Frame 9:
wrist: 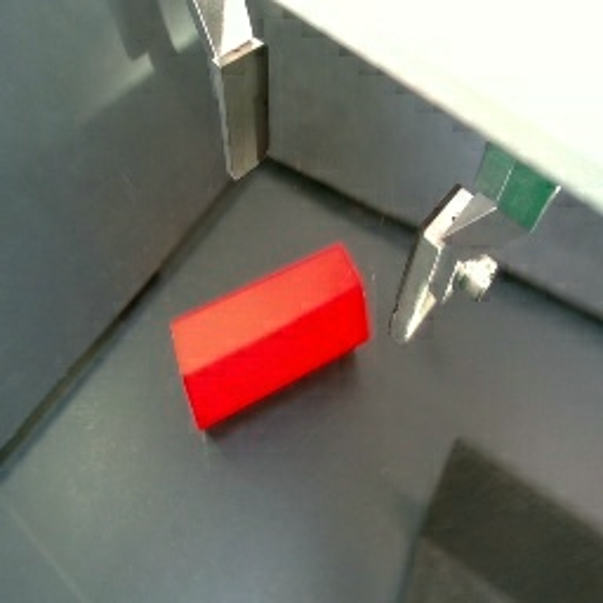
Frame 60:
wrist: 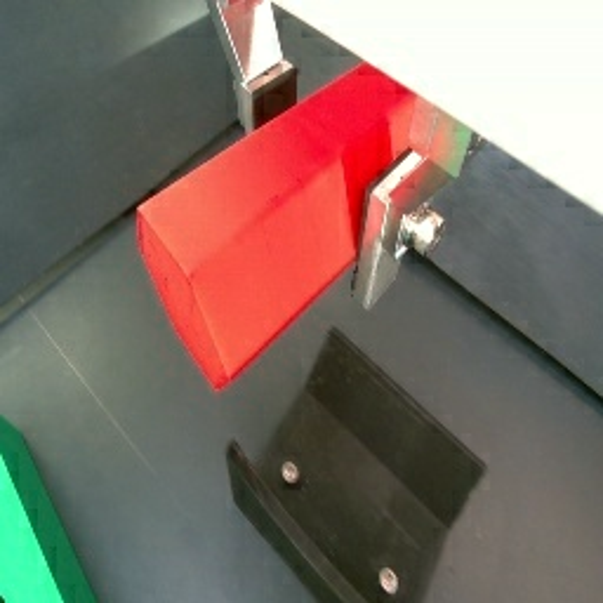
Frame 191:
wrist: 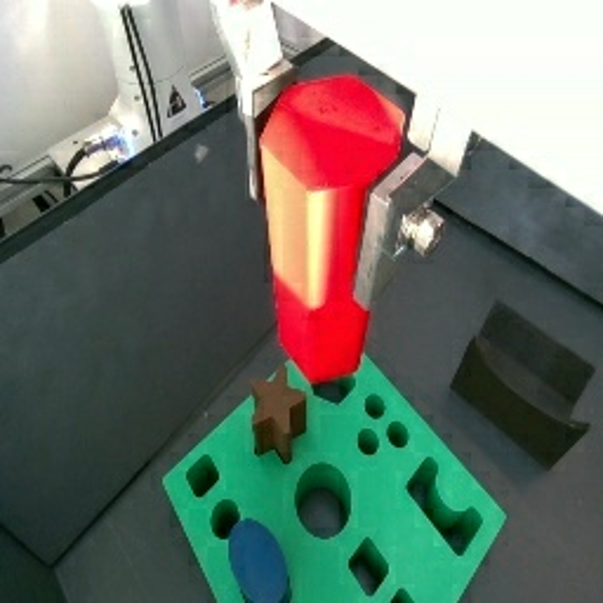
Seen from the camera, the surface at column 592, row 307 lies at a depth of 51.3 centimeters.
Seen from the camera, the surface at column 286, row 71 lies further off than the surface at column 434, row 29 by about 6.8 centimeters.
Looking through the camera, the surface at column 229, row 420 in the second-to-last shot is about 26.4 centimeters away.
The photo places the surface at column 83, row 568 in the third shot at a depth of 36.1 centimeters.
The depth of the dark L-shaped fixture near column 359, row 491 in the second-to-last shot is 24.3 centimeters.
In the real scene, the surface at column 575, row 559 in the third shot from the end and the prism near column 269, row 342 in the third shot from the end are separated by 14.8 centimeters, point to point.
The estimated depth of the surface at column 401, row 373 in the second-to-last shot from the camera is 29.3 centimeters.
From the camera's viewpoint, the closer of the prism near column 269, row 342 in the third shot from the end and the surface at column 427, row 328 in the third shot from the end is the prism near column 269, row 342 in the third shot from the end.
